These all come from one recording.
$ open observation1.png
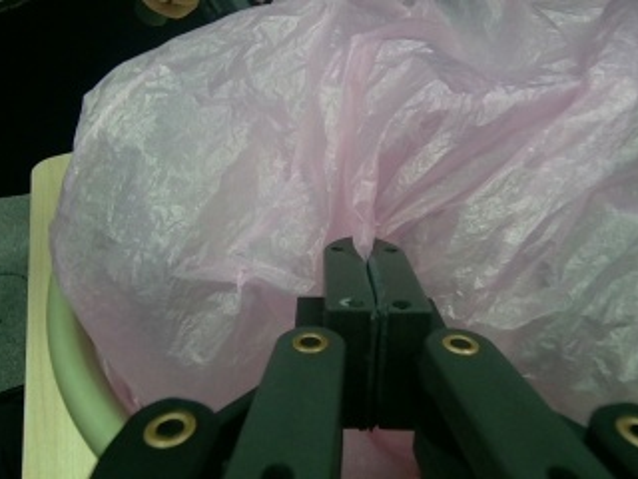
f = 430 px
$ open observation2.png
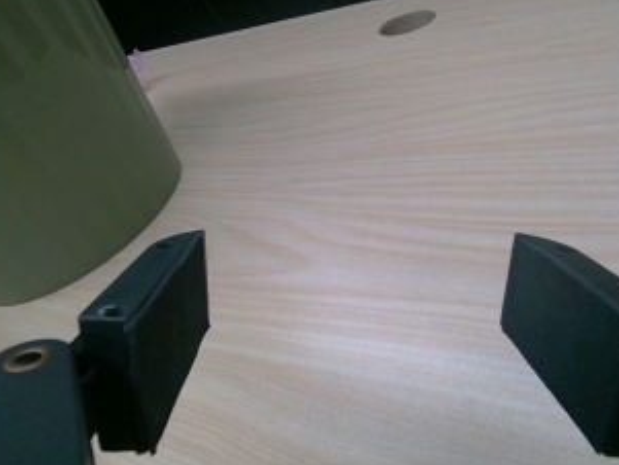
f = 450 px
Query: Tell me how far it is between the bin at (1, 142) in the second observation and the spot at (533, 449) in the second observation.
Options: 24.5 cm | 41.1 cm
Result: 24.5 cm
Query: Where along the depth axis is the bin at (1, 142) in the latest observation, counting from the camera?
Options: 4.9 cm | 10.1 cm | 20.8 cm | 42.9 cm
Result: 20.8 cm
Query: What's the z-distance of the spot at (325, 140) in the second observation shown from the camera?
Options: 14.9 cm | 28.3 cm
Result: 28.3 cm
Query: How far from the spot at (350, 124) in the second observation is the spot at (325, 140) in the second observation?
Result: 2.0 cm.
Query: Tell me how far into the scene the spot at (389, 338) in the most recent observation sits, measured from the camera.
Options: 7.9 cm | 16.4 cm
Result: 16.4 cm
